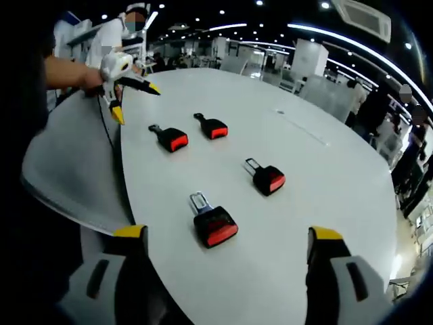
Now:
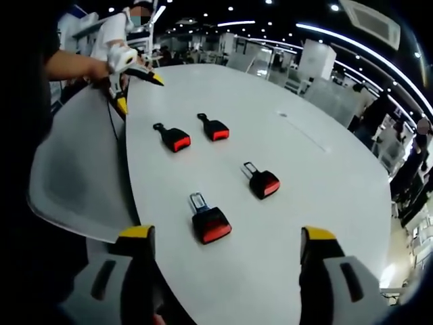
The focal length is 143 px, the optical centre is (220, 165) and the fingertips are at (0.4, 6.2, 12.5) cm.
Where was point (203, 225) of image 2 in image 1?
[206, 227]
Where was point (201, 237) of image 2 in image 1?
[205, 240]
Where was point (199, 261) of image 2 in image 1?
[204, 266]
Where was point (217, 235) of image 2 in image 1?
[223, 237]
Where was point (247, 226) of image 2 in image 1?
[254, 224]
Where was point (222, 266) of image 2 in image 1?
[230, 270]
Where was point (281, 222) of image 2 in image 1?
[289, 219]
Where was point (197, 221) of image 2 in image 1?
[199, 223]
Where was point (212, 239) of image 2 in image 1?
[217, 242]
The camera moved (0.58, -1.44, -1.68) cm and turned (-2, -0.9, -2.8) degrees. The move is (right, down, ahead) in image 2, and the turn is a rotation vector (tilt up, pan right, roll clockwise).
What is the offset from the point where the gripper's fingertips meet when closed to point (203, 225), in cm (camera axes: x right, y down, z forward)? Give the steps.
In image 1: (206, 227)
Lens distortion: small
Corrected for the turn = (206, 227) rotated by (2, 0.9, 2.8) degrees = (206, 220)
Shift in y = 220 - 225 = -5 px, too small to triangulate
Estimated depth ≈ 19.2 cm
Right of the camera ≈ -2.5 cm
Down from the camera ≈ 8.6 cm
Offset = (right, down, depth) - fingertips = (-2.5, 8.6, 19.2) - (0.4, 6.2, 12.5) = (-2.9, 2.4, 6.7) cm
Between the fingers? no
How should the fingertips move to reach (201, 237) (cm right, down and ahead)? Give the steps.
In image 1: (205, 240)
Lens distortion: small
Corrected for the turn = (205, 240) rotated by (2, 0.9, 2.8) degrees = (204, 233)
Shift in y = 233 - 237 = -4 px, too small to triangulate
Estimated depth ≈ 18.7 cm
Right of the camera ≈ -2.7 cm
Down from the camera ≈ 10.3 cm
Offset = (right, down, depth) - fingertips = (-2.7, 10.3, 18.7) - (0.4, 6.2, 12.5) = (-3.1, 4.1, 6.2) cm
Between the fingers? no
